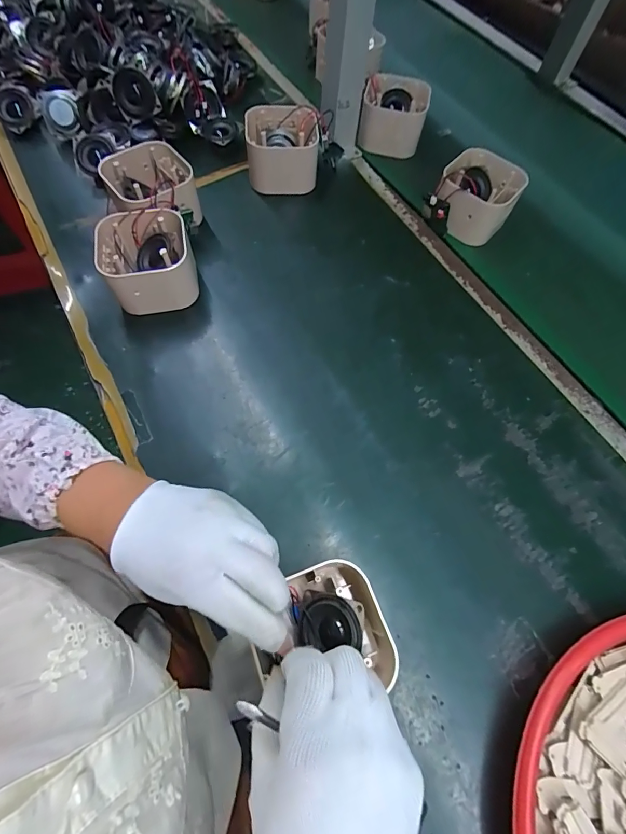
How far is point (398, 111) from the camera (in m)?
0.53
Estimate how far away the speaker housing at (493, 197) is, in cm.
49.0
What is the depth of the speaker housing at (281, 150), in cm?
50.1
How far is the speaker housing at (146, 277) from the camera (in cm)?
41.9
